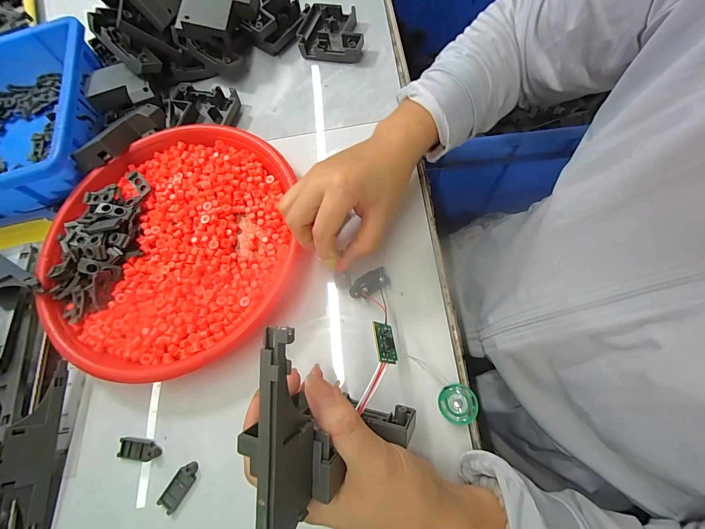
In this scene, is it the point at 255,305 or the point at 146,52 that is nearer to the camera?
the point at 255,305

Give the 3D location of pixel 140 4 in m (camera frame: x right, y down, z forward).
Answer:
(-0.237, -0.290, 0.354)

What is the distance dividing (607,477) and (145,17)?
645mm

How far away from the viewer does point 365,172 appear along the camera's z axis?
0.774 ft

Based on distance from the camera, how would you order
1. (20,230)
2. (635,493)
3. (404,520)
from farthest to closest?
(20,230) > (635,493) > (404,520)

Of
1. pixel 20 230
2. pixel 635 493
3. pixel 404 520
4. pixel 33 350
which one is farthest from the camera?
pixel 20 230

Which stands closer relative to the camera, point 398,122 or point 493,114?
point 398,122

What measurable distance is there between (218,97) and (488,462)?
0.446m

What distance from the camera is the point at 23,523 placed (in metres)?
0.240

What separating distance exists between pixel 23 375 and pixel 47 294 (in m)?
0.072

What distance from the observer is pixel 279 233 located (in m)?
0.307

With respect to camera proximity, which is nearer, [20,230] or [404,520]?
[404,520]

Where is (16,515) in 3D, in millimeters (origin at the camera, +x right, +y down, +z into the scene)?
(-254, 190, 239)

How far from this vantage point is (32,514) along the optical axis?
0.244 m

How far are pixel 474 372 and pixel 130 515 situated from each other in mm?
324

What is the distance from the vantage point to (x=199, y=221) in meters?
0.314

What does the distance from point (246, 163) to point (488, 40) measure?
25.7 centimetres

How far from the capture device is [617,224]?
177 millimetres

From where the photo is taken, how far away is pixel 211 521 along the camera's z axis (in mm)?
237

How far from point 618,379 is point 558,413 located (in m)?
0.086

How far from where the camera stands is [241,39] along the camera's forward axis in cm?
41.3

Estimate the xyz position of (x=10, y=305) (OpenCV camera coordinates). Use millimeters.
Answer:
(-322, 39, 299)

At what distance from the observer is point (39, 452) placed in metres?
0.255
